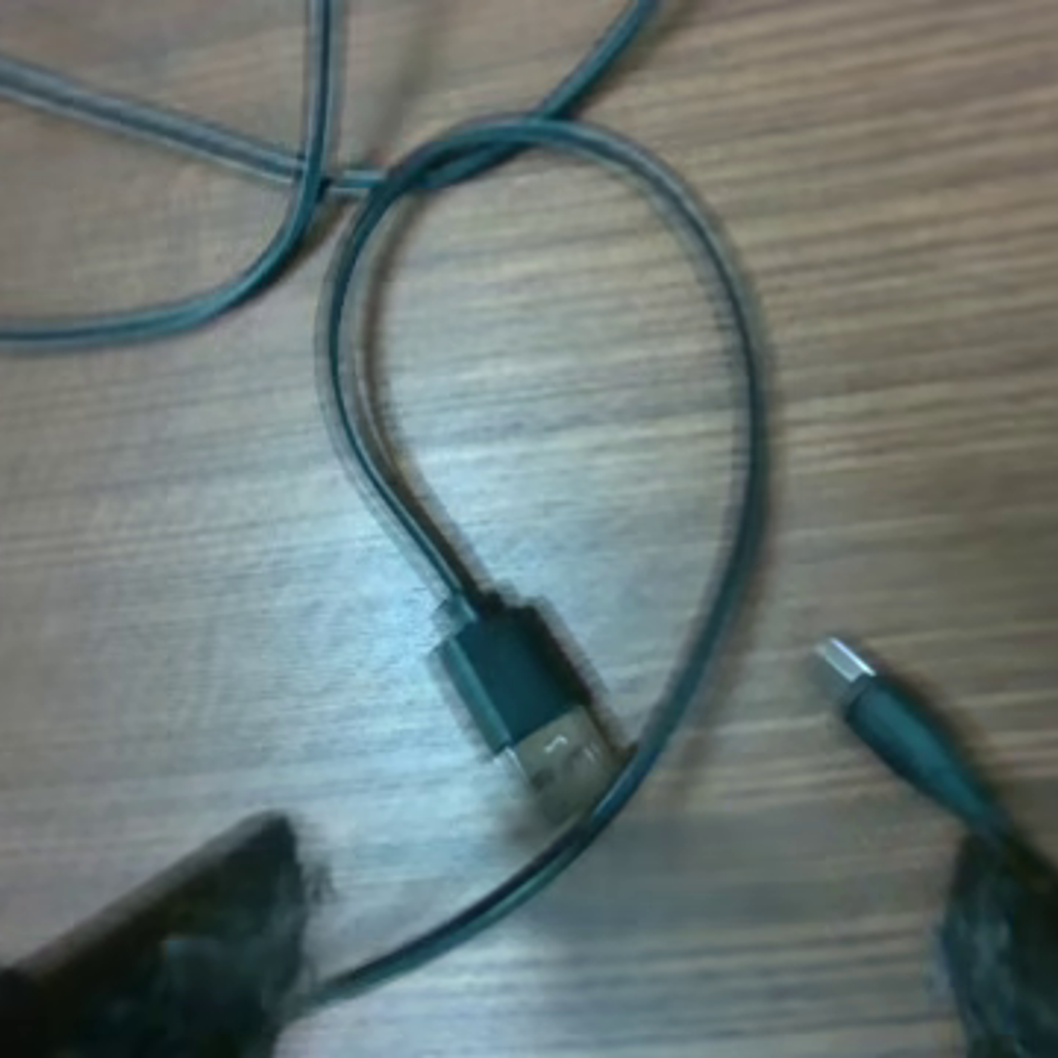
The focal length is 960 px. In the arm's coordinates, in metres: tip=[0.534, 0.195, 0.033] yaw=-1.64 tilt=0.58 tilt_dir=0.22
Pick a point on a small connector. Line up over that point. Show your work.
Small connector: pixel (515, 677)
Spot straight below the gripper: (684, 799)
Gap right in the picture: about -0.022 m
Gap up in the picture: about 0.018 m
Picture right, in the arm's axes = (cos(yaw), sin(yaw)) = (cos(-1.64), sin(-1.64)) = (-0.069, -0.998)
Picture up, in the arm's axes = (-sin(yaw), cos(yaw)) = (0.998, -0.069)
Move = gap right * picture right + gap up * picture up = -0.022 * (-0.069, -0.998) + 0.018 * (0.998, -0.069) = (0.019, 0.021) m
Goal = tip + move = (0.534, 0.195) + (0.019, 0.021) = (0.553, 0.216) m
Length of the move = sqrt(0.019^2 + 0.021^2) = 0.028 m
Lined up before moving (within 0.02 m)? 0.028 >= 0.02, so no
